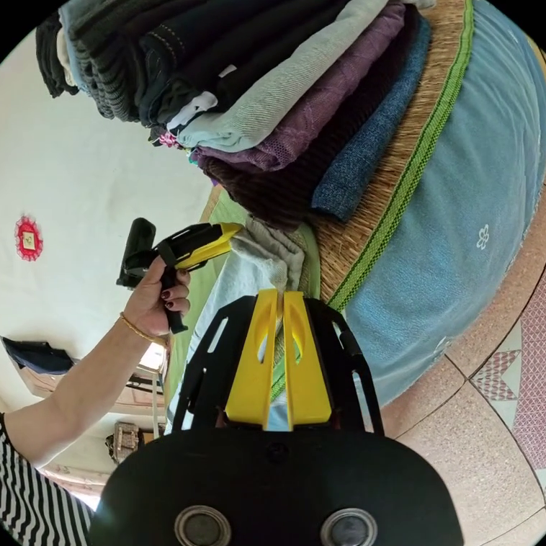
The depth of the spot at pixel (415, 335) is 14.1 cm.
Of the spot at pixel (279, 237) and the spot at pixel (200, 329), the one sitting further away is the spot at pixel (200, 329).
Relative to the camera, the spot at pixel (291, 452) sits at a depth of 3.9 cm.
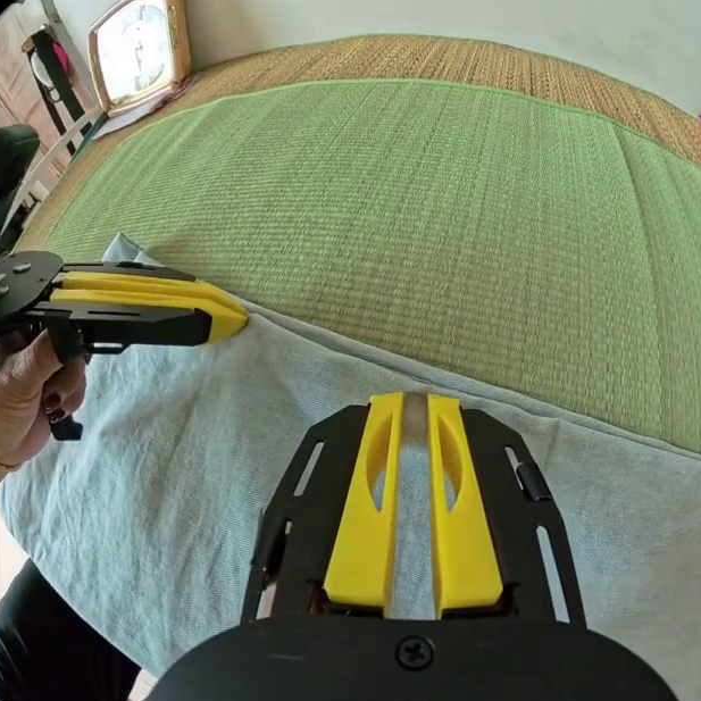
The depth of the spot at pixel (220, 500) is 17.3 cm.
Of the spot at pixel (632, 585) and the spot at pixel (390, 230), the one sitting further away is the spot at pixel (390, 230).
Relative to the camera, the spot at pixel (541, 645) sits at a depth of 3.1 cm.
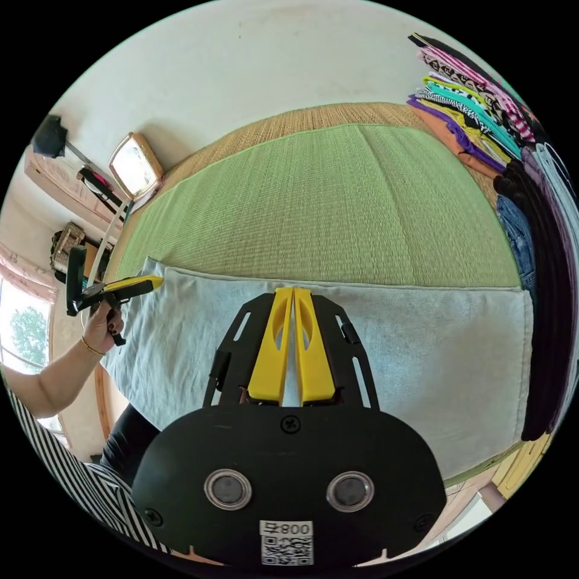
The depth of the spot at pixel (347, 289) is 16.6 cm.
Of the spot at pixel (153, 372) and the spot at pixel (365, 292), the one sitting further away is the spot at pixel (153, 372).
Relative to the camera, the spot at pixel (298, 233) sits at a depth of 21.3 cm.
